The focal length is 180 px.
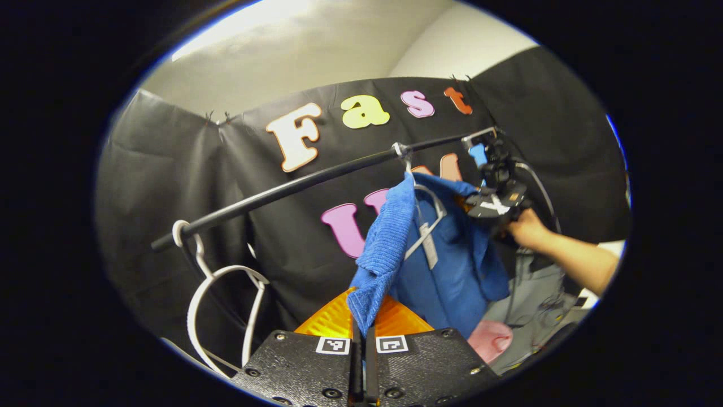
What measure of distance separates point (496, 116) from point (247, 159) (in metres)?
1.394

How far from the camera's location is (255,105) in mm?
716

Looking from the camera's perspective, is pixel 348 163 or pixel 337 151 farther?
pixel 337 151

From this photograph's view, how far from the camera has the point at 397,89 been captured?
768mm

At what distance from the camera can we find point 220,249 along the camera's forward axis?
0.404 meters

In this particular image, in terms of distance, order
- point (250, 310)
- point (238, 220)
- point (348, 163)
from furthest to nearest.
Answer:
point (238, 220) > point (250, 310) > point (348, 163)

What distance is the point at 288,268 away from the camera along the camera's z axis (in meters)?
0.618

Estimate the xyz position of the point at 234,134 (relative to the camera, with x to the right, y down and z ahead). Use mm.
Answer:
(-594, -380, 630)

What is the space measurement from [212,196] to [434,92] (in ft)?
4.038

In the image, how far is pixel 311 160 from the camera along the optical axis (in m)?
0.680

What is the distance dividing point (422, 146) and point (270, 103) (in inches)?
31.40

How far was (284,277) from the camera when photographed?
60.9cm

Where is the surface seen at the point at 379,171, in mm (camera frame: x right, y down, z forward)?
(75, -160, 719)

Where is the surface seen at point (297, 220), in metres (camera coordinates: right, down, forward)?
(-0.239, 0.062, 0.649)

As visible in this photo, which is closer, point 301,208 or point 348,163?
point 348,163

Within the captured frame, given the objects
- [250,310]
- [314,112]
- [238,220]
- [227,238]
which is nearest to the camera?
[250,310]

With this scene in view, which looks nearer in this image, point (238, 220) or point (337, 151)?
point (238, 220)

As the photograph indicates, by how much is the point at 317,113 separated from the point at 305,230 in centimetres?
56.6

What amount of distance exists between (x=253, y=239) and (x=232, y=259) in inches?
6.45

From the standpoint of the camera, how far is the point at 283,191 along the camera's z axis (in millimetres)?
200

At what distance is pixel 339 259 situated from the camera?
0.669 metres

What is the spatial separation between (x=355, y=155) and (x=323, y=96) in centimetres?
39.1

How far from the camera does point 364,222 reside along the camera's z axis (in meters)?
0.701
